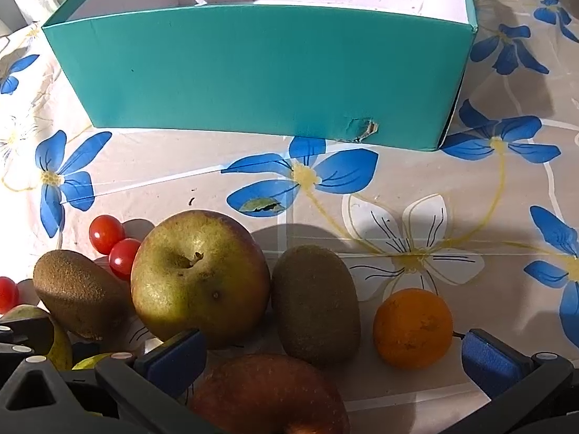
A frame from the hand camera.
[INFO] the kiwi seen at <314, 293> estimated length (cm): 6
